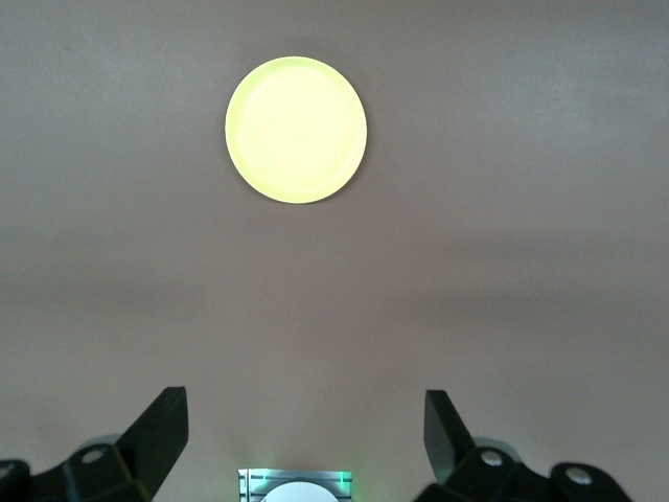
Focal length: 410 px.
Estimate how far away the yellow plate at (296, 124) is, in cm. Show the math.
Actual span ~ 18.6 cm
Opposite edges: (296, 56), (296, 202)
Apparent span = 202 - 56 = 146 px
Distance from the camera = focal length * actual span / apparent span = 410 * 18.6 / 146 = 52.2 cm
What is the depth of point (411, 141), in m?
0.55
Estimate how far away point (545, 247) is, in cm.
58.5
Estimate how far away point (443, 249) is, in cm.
58.6
